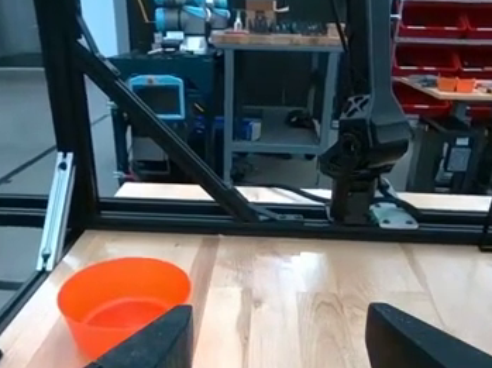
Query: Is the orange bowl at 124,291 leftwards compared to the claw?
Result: Yes.
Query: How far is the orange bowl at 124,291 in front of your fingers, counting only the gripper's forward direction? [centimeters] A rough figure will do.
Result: 31 centimeters.
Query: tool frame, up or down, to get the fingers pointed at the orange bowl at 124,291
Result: Down.
